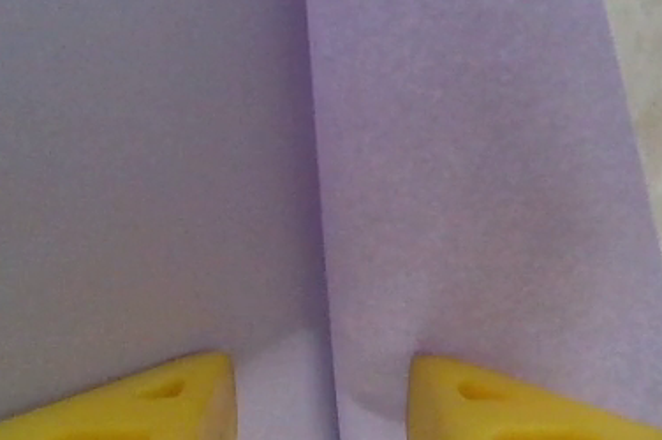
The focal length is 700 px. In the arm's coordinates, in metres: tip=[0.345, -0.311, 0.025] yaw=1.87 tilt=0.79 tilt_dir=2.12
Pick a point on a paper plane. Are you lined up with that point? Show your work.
Paper plane: at (132, 113)
Spot straight below the gripper: (273, 358)
Offset right in the picture: about -0.019 m
Offset up in the picture: about 0.039 m
Picture right, in the arm's axes = (cos(yaw), sin(yaw)) = (cos(1.87), sin(1.87)) = (-0.295, 0.956)
Picture up, in the arm's axes = (-sin(yaw), cos(yaw)) = (-0.956, -0.295)
Move = offset right * picture right + offset up * picture up = -0.019 * (-0.295, 0.956) + 0.039 * (-0.956, -0.295) = (-0.032, -0.030) m
Goal = tip + move = (0.345, -0.311) + (-0.032, -0.030) = (0.313, -0.341) m
Distance to move = sqrt((-0.032)^2 + (-0.030)^2) = 0.044 m
Lined up (within 0.02 m)? 0.044 >= 0.02, so no
